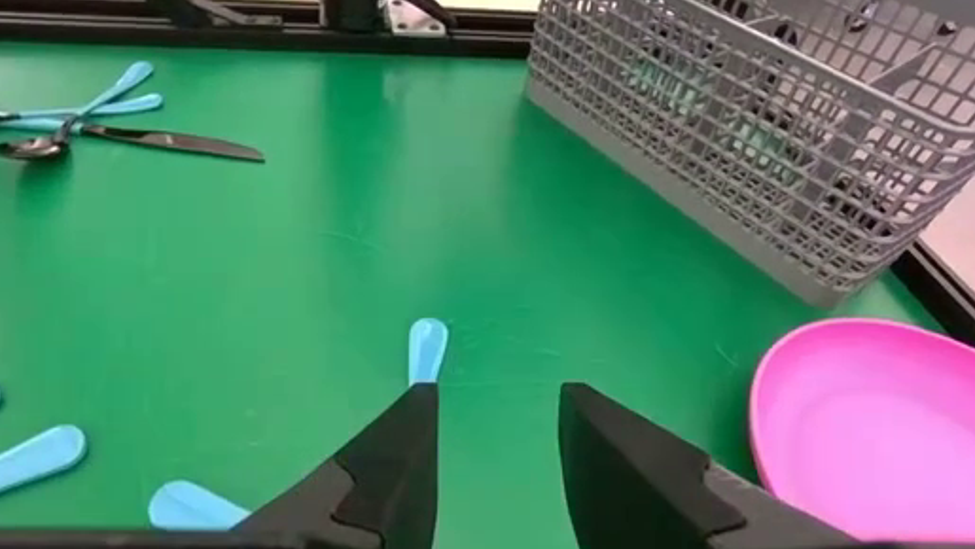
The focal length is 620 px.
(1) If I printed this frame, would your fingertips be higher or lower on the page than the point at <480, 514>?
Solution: higher
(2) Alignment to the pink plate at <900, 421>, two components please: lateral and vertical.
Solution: 24 cm right and 12 cm down
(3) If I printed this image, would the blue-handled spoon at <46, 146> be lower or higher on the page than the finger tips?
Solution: higher
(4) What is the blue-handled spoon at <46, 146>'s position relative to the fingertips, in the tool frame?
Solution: 27 cm left, 1 cm up and 32 cm forward
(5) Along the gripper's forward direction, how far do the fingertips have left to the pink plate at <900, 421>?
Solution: approximately 19 cm
